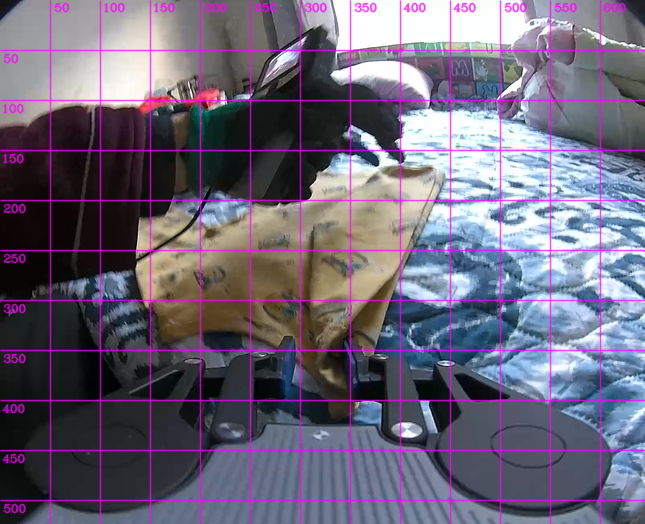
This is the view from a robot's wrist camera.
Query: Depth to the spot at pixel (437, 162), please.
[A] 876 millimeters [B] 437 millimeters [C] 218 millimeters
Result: [B]
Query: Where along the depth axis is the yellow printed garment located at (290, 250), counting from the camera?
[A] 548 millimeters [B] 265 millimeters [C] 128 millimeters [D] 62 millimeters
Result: [B]
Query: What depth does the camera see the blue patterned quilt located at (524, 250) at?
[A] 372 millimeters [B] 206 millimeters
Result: [B]
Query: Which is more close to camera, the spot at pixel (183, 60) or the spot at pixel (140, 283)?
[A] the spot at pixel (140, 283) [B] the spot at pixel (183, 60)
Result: [A]
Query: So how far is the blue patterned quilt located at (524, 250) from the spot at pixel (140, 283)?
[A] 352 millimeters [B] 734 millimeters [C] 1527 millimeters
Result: [A]
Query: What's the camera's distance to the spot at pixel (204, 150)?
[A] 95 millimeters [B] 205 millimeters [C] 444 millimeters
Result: [B]
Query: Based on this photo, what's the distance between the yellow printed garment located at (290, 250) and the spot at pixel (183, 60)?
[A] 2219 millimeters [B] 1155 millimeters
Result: [A]
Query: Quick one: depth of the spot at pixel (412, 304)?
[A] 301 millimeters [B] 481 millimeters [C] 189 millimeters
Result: [C]
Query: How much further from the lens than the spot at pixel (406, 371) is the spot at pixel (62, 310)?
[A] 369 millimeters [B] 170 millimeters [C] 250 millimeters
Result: [B]
